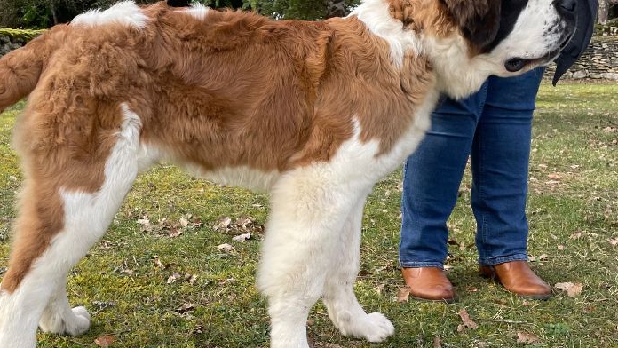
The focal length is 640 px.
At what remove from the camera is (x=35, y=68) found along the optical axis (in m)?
2.64

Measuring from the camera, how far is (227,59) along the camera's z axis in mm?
2799

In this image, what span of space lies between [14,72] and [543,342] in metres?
2.86

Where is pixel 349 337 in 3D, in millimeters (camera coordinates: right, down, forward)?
(211, 866, 3387)

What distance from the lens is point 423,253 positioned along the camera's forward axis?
4.07 meters

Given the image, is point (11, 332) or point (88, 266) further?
point (88, 266)

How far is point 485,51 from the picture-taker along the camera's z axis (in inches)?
120

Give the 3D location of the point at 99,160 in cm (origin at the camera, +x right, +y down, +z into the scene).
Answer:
(-84, -6, 253)

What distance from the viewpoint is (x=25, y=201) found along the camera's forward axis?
101 inches

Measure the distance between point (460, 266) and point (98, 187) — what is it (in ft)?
9.31

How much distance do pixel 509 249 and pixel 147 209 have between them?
3.08 metres

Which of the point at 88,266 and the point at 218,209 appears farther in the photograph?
the point at 218,209

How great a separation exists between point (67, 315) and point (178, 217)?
2.28 m

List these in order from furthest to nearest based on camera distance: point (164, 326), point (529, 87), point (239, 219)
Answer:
point (239, 219), point (529, 87), point (164, 326)

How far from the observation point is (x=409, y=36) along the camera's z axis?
2972mm

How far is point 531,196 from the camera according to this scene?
648 centimetres

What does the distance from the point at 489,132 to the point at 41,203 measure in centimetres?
275

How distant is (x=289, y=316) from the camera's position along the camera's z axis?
2919 mm

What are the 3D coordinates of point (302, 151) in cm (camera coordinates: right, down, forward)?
(-3, -10, 285)

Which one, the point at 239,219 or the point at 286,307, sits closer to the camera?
the point at 286,307

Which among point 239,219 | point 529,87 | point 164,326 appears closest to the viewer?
point 164,326

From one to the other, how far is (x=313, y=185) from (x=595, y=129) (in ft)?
32.9

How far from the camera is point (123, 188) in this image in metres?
2.61
